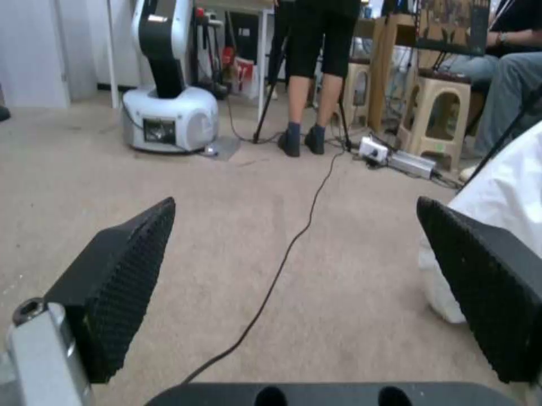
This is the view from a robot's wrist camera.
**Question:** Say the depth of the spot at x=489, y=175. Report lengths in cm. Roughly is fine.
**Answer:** Maybe 63 cm.

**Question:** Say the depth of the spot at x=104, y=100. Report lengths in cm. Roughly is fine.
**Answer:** Maybe 222 cm.

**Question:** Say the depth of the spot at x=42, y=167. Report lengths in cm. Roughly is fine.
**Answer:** Maybe 125 cm.

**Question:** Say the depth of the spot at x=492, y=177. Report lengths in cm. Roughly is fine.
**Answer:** Maybe 62 cm.

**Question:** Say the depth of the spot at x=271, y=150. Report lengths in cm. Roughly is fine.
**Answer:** Maybe 172 cm.

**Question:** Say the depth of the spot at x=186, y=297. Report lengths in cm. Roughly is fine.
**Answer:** Maybe 73 cm.

